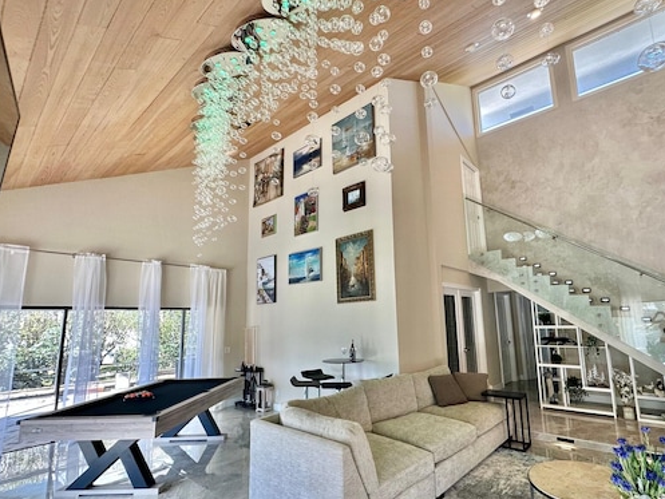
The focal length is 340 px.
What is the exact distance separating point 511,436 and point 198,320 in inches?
227

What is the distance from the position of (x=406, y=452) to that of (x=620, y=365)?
5058 mm

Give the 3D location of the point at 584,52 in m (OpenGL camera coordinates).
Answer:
(5.07, 3.92, -6.56)

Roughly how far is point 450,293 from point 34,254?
6.67 metres

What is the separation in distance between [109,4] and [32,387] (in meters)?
5.45

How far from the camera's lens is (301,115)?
251 inches

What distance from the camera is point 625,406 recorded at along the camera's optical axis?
16.3ft

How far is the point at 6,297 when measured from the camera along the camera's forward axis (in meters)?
5.14

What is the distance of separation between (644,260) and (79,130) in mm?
8618

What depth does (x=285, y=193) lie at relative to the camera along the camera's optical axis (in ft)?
23.7

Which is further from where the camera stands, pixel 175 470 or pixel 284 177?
pixel 284 177

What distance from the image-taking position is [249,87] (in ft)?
14.1

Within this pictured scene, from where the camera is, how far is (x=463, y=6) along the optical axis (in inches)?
155

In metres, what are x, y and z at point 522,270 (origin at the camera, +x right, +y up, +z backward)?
(3.40, -0.39, -5.70)

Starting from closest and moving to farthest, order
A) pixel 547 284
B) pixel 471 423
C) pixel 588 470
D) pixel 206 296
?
pixel 588 470, pixel 471 423, pixel 547 284, pixel 206 296

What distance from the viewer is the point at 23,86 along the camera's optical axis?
327cm

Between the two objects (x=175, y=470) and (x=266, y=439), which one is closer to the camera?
(x=266, y=439)

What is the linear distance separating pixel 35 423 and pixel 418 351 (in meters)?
4.24

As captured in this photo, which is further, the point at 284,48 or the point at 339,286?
the point at 339,286

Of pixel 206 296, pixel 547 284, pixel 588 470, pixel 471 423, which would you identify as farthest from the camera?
pixel 206 296

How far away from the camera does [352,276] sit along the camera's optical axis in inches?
215

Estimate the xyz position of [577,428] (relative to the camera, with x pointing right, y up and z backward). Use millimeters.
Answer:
(3627, -2653, -4532)

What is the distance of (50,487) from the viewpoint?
364cm
